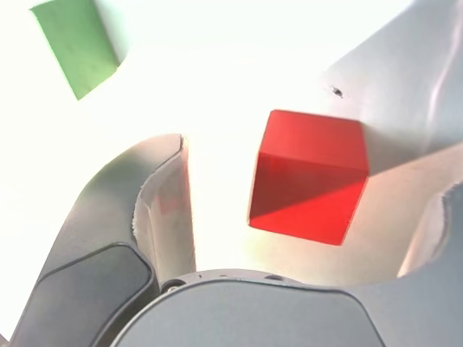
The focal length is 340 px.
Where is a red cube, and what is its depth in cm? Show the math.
Location: (310, 177)
Endpoints: (256, 165), (363, 186)
Span in the image = sqrt((363 - 256)**2 + (186 - 165)**2) = 109 px
Real span ~ 3.6 cm
Depth = focal length * real span / span in the image = 340 * 3.6 / 109 = 11.2 cm
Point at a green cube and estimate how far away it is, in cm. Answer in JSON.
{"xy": [77, 42], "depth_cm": 14.3}
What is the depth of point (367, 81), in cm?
13.7
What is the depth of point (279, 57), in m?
0.143
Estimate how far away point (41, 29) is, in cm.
12.6
